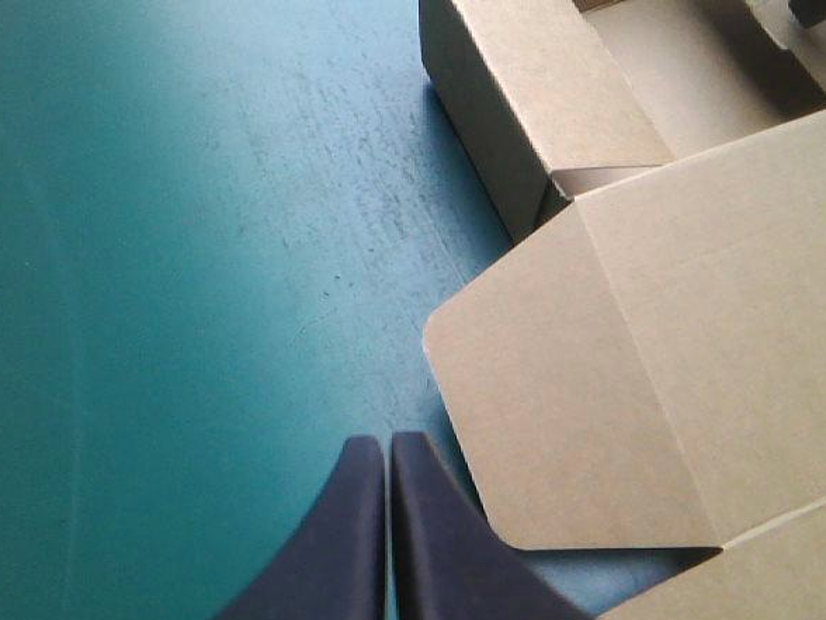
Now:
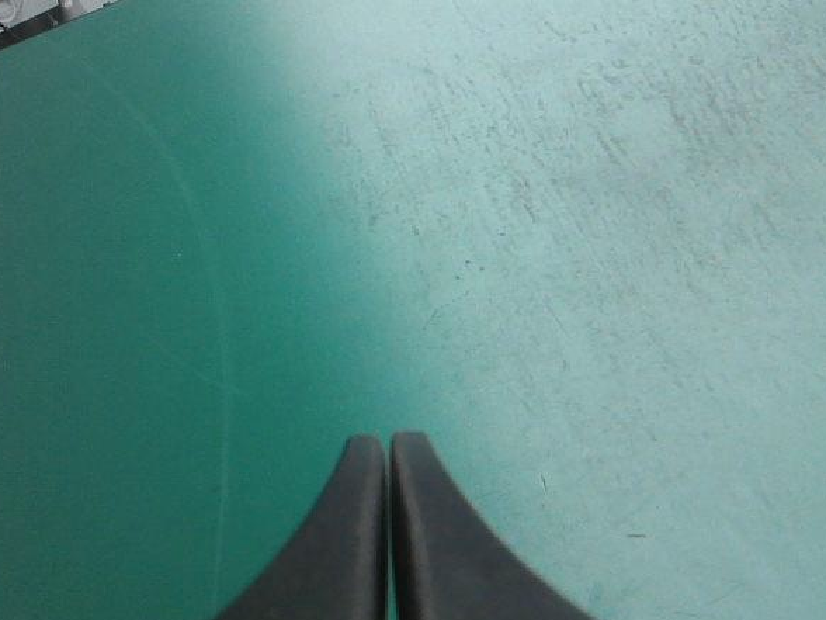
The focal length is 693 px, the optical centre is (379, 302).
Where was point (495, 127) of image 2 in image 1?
[367, 139]
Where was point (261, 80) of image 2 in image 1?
[123, 74]
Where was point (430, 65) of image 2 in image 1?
[303, 69]
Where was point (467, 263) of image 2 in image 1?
[335, 279]
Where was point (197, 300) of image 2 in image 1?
[47, 313]
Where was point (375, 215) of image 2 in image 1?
[244, 226]
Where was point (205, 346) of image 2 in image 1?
[55, 365]
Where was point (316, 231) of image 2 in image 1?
[180, 241]
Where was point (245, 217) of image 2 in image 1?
[102, 223]
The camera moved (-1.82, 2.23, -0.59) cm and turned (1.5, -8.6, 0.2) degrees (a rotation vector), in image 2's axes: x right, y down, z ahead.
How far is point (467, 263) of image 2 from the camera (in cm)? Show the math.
Match in image 1: (335, 279)
Lens distortion: small
Without the rotation = (335, 279) rotated by (-1.5, 8.6, -0.2) degrees = (439, 297)
Parallax in y = 297 - 263 = 34 px
Pixels from centre = 297 - 302 = -5 px
Depth = (focal length * move down - pixels from centre * move ahead) / parallax = (693 * 2.23 - (-5) * (-0.59)) / 34 = (1545.39 - 2.95) / 34 = 1542.44 / 34 = 45.4 cm
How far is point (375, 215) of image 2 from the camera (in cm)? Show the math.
Match in image 1: (244, 226)
Lens distortion: small
Without the rotation = (244, 226) rotated by (-1.5, 8.6, -0.2) degrees = (350, 246)
Parallax in y = 246 - 215 = 31 px
Pixels from centre = 246 - 302 = -56 px
Depth = (focal length * move down - pixels from centre * move ahead) / parallax = (693 * 2.23 - (-56) * (-0.59)) / 31 = (1545.39 - 33.04) / 31 = 1512.35 / 31 = 48.8 cm
